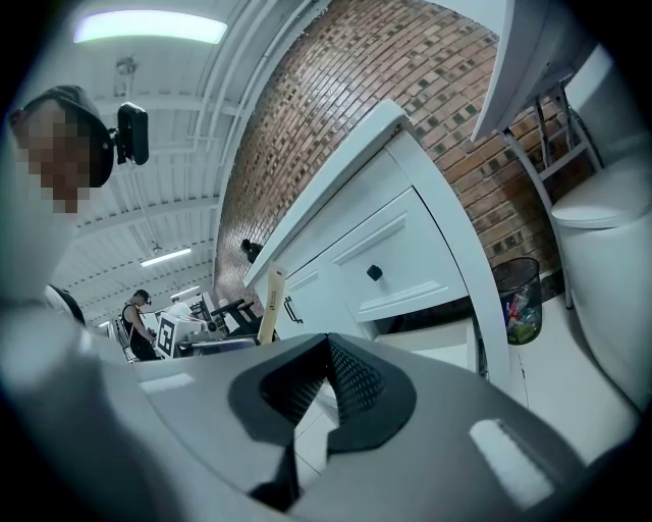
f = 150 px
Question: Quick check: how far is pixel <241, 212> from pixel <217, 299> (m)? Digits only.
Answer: 3.52

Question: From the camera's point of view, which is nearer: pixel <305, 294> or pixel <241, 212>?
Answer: pixel <305, 294>

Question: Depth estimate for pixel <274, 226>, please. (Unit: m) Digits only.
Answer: 1.40

